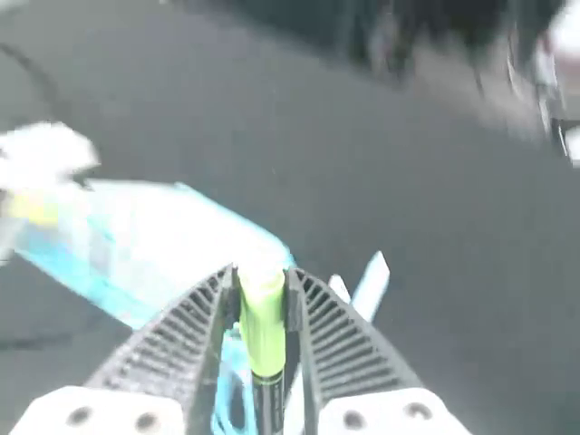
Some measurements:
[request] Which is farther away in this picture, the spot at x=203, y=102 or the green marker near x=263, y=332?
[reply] The spot at x=203, y=102 is the more distant one.
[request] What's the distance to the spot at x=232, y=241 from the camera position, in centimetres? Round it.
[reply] Roughly 38 cm.
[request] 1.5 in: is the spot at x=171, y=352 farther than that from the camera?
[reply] Yes.
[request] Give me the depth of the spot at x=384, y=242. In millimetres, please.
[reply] It's about 388 mm away.
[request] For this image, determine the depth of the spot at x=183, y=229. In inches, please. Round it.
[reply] Around 15 in.
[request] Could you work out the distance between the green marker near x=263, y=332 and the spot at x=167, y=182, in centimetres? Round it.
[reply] Approximately 32 cm.
